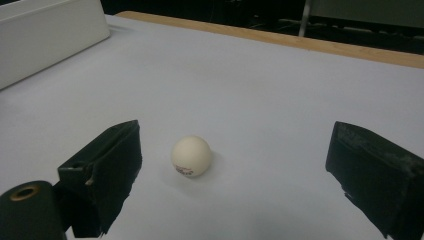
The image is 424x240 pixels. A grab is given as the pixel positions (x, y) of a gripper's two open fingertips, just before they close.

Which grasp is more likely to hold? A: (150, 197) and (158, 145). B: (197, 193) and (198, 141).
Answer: B

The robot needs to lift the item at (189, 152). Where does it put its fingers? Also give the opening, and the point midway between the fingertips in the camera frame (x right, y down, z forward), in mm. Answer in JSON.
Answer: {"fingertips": [[163, 171], [222, 158]], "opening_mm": 62, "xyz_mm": [-19, 46, 222]}

